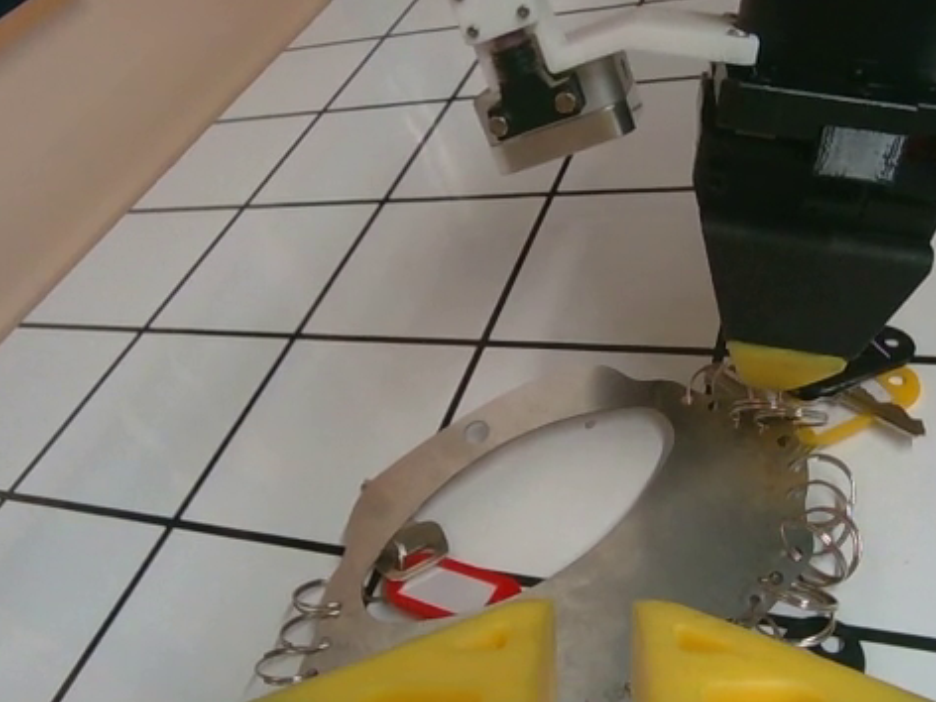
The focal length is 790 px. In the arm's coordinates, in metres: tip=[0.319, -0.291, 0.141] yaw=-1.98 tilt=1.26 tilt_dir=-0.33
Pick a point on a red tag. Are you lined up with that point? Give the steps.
Red tag: pixel (486, 587)
Going straight down, the gripper lands: below the image
Gap right in the image ≈ -0.069 m
Gap up in the image ≈ 0.083 m
Image right, in the arm's axes = (cos(yaw), sin(yaw)) = (cos(-1.98), sin(-1.98)) = (-0.398, -0.917)
Image up, in the arm's axes = (-sin(yaw), cos(yaw)) = (0.917, -0.398)
Move = gap right × image right + gap up × image up = -0.069 × (-0.398, -0.917) + 0.083 × (0.917, -0.398) = (0.104, 0.030) m
Target = tip + move = (0.319, -0.291) + (0.104, 0.030) = (0.423, -0.261) m
Length of the move = √(0.104² + 0.030²) = 0.108 m
Lined up (within 0.02 m)? 0.108 ≥ 0.02, so no
